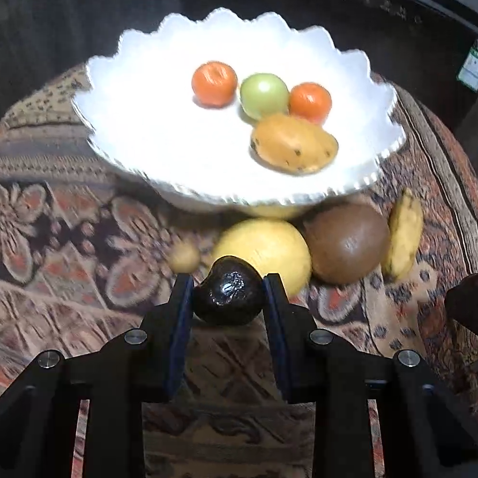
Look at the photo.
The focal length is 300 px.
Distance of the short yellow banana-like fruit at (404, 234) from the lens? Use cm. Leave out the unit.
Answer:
19.9
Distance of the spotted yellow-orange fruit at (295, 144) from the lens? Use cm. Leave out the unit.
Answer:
22.2
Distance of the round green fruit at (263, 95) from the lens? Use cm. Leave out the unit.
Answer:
25.1
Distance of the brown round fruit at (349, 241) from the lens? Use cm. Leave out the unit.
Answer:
17.5
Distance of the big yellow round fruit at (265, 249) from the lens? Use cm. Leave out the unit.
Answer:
16.0
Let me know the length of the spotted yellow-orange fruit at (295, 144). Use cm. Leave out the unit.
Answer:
7.1
